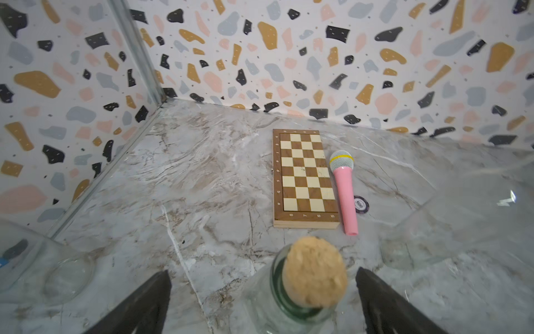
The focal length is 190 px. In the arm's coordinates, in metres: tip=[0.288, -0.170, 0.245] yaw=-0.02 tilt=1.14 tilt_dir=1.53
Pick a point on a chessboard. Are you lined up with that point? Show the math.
Chessboard: pixel (304, 199)
Going straight down, the gripper lands at: (255, 314)
Gap right in the picture ~ 0.090 m
Gap up in the picture ~ 0.168 m
Picture right, in the arm's axes = (cos(yaw), sin(yaw)) = (cos(-0.02), sin(-0.02)) = (1.000, -0.020)
Picture up, in the arm's axes = (-sin(yaw), cos(yaw)) = (0.020, 1.000)
Move = gap right * picture right + gap up * picture up = 0.090 * (1.000, -0.020) + 0.168 * (0.020, 1.000) = (0.093, 0.166) m
New position = tip + move = (0.288, -0.170) + (0.093, 0.166) = (0.381, -0.004) m
Distance to move = sqrt(0.093**2 + 0.166**2) = 0.190 m
Lined up (within 0.02 m)? 0.190 >= 0.02, so no
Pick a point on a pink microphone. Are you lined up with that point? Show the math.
Pink microphone: pixel (342, 161)
Going straight down, the gripper lands at: (255, 314)
Gap right in the picture ~ 0.177 m
Gap up in the picture ~ 0.248 m
Picture right, in the arm's axes = (cos(yaw), sin(yaw)) = (cos(-0.02), sin(-0.02)) = (1.000, -0.020)
Picture up, in the arm's axes = (-sin(yaw), cos(yaw)) = (0.020, 1.000)
Move = gap right * picture right + gap up * picture up = 0.177 * (1.000, -0.020) + 0.248 * (0.020, 1.000) = (0.182, 0.244) m
New position = tip + move = (0.288, -0.170) + (0.182, 0.244) = (0.470, 0.074) m
Distance to move = sqrt(0.182**2 + 0.244**2) = 0.304 m
Lined up (within 0.02 m)? 0.304 >= 0.02, so no
